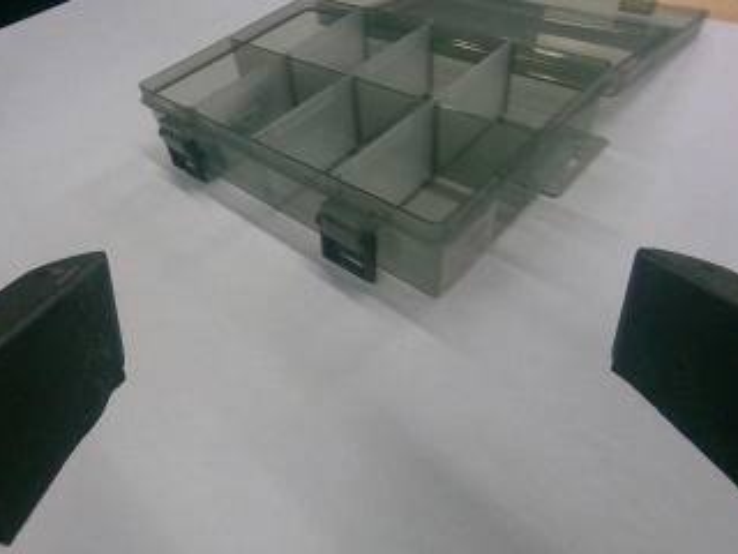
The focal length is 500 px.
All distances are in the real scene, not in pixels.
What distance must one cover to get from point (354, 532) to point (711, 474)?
10.3 centimetres

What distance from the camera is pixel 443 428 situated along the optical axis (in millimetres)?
163

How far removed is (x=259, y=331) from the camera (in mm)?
192

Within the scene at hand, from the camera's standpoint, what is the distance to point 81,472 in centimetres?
16.0

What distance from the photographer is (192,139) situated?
24.2cm

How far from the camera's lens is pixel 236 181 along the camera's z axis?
0.812 feet

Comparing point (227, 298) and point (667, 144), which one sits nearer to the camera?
point (227, 298)

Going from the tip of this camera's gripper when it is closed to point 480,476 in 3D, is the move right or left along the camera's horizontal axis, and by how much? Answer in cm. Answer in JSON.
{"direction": "right", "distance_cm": 3.3}

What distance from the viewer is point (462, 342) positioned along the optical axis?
183 mm

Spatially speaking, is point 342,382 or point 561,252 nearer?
point 342,382

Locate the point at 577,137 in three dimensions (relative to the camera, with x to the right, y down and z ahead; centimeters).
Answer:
(8.3, -5.6, 20.6)

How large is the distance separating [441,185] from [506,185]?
54 mm

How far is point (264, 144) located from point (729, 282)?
0.558 ft

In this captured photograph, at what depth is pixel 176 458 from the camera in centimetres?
16.2

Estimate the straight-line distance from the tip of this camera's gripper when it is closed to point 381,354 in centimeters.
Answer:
7.3

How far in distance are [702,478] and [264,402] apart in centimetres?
13.3

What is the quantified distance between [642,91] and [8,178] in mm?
366

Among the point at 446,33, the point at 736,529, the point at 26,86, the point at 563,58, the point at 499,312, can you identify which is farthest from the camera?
the point at 26,86

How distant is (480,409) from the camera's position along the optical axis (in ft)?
0.543

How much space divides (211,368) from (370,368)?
5.9 cm

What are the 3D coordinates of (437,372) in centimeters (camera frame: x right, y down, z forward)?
(2.3, 3.3, 17.6)

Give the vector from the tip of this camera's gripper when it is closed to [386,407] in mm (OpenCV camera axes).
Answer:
(5, 37, 56)

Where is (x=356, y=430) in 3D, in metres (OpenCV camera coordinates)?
(-0.004, 0.050, 0.164)

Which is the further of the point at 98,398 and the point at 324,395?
the point at 324,395

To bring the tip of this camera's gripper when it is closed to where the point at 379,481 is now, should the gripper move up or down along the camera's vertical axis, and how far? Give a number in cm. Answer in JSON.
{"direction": "down", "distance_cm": 5.6}

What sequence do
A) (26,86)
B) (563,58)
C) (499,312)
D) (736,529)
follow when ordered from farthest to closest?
(26,86) > (563,58) > (499,312) > (736,529)

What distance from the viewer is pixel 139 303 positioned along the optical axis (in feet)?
0.682
